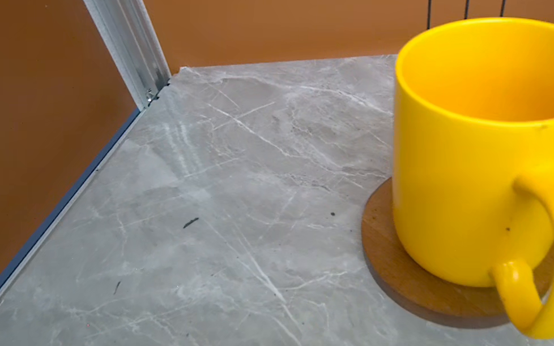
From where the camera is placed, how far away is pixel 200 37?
0.479 meters

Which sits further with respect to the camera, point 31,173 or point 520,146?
point 31,173

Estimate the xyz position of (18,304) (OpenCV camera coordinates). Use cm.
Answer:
(-16.2, 7.9, 26.1)

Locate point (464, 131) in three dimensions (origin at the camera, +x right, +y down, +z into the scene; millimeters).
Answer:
(65, -13, 125)

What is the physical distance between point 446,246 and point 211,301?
0.448 feet

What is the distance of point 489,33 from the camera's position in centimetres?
17.1

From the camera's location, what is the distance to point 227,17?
17.94 inches

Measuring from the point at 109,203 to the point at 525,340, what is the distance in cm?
29.5

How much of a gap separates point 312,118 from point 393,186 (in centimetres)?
17.0

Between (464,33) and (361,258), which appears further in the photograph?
(361,258)

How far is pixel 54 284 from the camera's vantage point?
26.7 centimetres

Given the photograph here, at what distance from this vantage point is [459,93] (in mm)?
186

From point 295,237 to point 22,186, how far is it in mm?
267

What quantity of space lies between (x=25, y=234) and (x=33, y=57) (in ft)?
0.495

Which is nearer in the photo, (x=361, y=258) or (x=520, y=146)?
(x=520, y=146)

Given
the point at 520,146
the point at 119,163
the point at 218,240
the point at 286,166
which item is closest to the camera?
the point at 520,146

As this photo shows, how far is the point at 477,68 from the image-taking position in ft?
0.587

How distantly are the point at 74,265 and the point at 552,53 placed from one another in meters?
0.303

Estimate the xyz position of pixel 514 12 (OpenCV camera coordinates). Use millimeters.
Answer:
(246, -155, 376)

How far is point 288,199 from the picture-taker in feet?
0.905

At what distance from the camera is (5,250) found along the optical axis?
1.152 feet

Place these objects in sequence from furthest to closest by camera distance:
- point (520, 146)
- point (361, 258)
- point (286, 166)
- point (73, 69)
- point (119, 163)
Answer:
point (73, 69) → point (119, 163) → point (286, 166) → point (361, 258) → point (520, 146)

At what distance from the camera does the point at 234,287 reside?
0.231 metres
